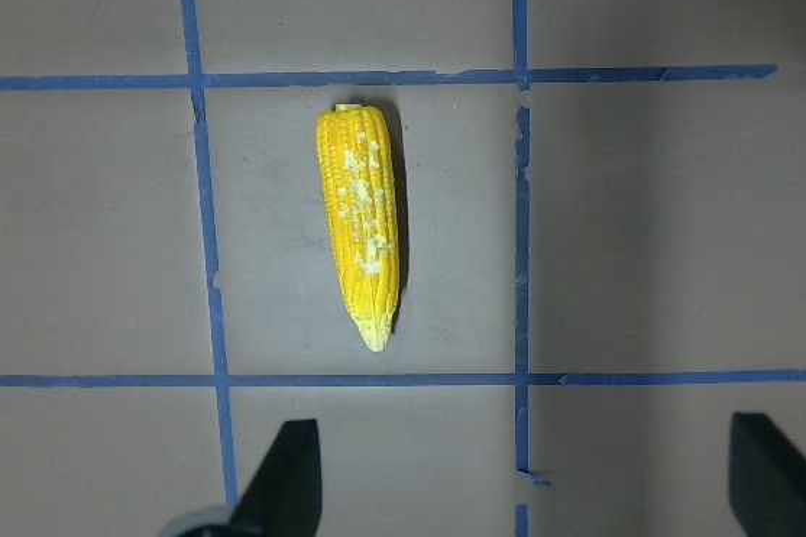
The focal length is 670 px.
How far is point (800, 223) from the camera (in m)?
0.50
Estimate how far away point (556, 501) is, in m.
0.55
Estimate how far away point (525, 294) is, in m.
0.52
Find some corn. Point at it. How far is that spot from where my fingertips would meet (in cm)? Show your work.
Where the fingertips would meet: at (518, 433), depth ≈ 16.0 cm
Corn: at (352, 138), depth ≈ 45.2 cm
Forward = object depth − fingertip depth = 45.2 − 16.0 = 29.2 cm
Right of the fingertips ≈ -9.0 cm
Down from the fingertips ≈ -9.4 cm
Distance = √(forward² + right² + down²) = √(29.2² + (-9.0)² + (-9.4)²) = 32.0 cm
